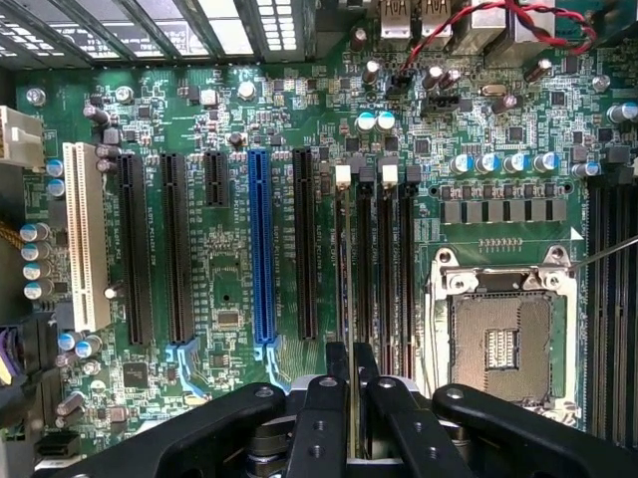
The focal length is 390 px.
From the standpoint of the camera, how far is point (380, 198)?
0.186 m

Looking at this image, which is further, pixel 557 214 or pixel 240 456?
pixel 557 214

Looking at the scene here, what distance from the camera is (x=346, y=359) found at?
0.136 m

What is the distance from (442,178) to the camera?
0.190 m

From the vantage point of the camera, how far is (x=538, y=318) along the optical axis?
0.635ft

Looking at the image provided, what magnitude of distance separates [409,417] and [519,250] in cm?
13.4

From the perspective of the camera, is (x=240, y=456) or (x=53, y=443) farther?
(x=53, y=443)

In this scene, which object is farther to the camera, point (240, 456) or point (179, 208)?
point (179, 208)

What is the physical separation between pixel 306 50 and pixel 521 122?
0.358ft

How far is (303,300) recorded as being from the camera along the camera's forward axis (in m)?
0.188

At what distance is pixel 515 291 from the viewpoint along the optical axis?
19.3 cm

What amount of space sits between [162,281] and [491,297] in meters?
0.162

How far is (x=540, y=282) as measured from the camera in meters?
0.192

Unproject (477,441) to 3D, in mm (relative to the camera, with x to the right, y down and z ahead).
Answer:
(40, 50, 98)

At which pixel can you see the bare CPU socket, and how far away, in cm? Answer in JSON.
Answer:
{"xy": [503, 344], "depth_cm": 19.4}

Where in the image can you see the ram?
(354, 413)

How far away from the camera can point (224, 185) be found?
0.185m

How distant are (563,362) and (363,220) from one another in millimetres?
125

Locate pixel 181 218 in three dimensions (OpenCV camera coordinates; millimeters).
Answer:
(-65, -12, 187)
